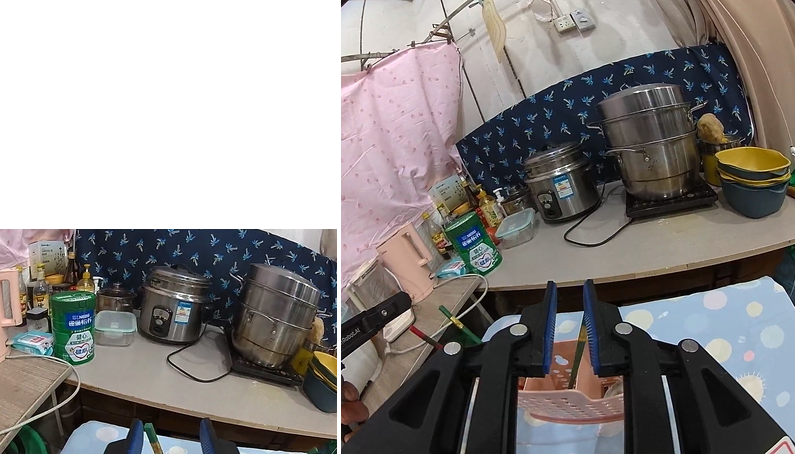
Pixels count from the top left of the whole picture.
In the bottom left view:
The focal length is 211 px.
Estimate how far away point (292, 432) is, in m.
0.49
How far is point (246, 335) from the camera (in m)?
0.66
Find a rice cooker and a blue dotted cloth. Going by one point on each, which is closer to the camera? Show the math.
Rice cooker: pixel (174, 314), depth ≈ 69.1 cm
Blue dotted cloth: pixel (88, 448), depth ≈ 38.9 cm
Comparison: 38.9 < 69.1
Closer to the camera: blue dotted cloth
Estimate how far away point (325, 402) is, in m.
0.57
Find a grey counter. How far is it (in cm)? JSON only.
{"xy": [205, 393], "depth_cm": 56.0}
